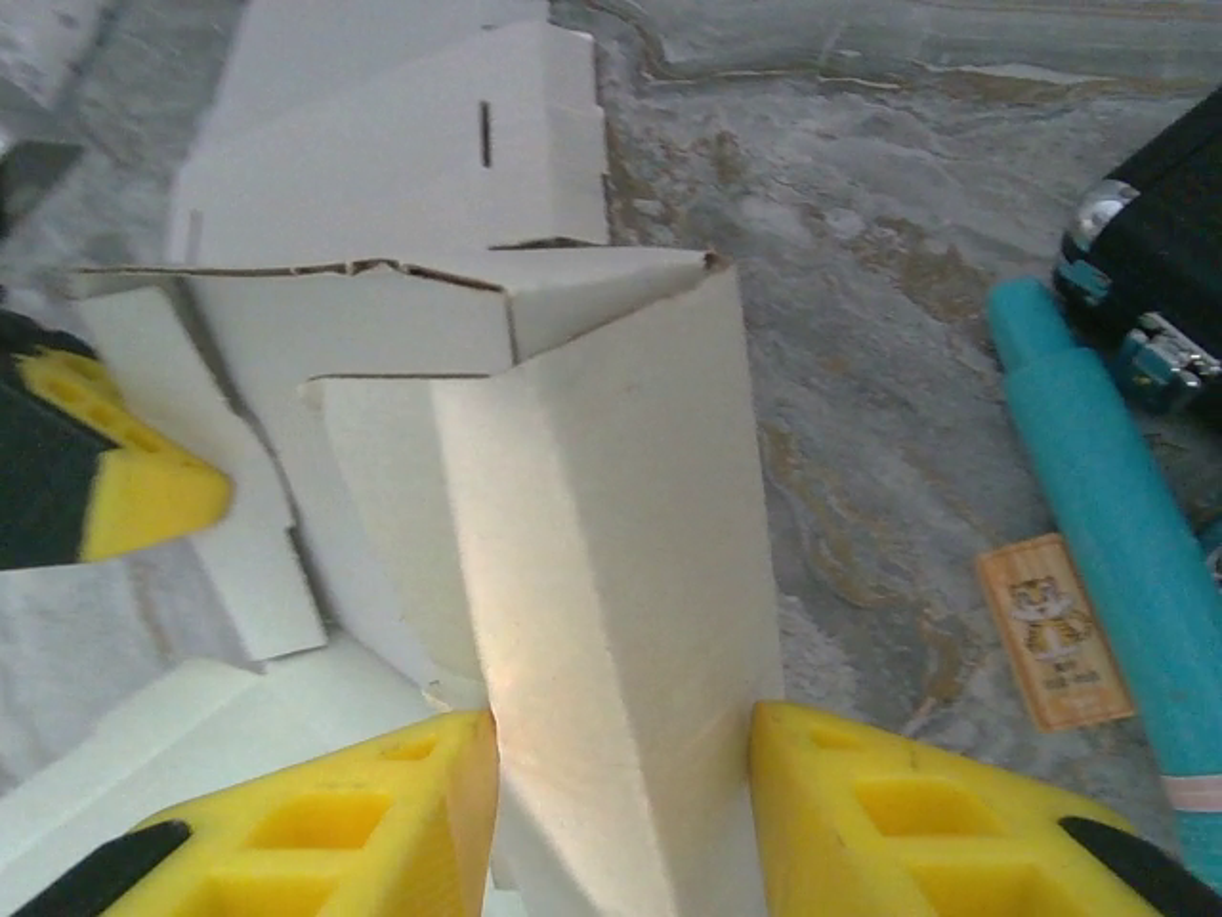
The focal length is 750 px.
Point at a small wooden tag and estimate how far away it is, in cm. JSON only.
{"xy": [1041, 629], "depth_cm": 24.2}
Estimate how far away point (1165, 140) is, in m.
0.222
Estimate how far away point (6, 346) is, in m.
0.205
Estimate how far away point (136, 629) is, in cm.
40.8
